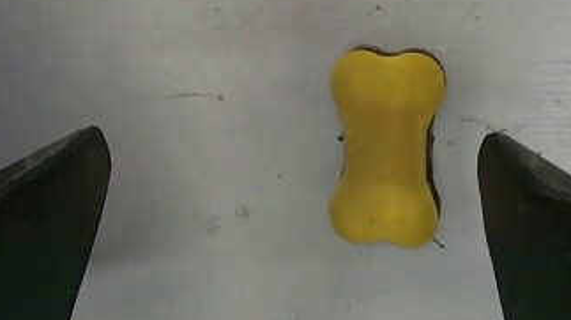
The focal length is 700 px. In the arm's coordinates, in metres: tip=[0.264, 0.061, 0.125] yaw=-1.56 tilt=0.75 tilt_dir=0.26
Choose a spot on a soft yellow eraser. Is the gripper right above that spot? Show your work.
Soft yellow eraser: pixel (388, 98)
Where the gripper would land: (365, 72)
Error right in the picture: about 0.008 m
Error up in the picture: about -0.008 m
Picture right, in the arm's axes = (cos(yaw), sin(yaw)) = (cos(-1.56), sin(-1.56)) = (0.011, -1.000)
Picture up, in the arm's axes = (-sin(yaw), cos(yaw)) = (1.000, 0.011)
Move = error right * picture right + error up * picture up = 0.008 * (0.011, -1.000) + (-0.008) * (1.000, 0.011) = (-0.008, -0.008) m
Target = tip + move = (0.264, 0.061) + (-0.008, -0.008) = (0.256, 0.053) m
Distance to move = sqrt((-0.008)^2 + (-0.008)^2) = 0.011 m
Lined up (within 0.02 m)? 0.011 < 0.02, so yes
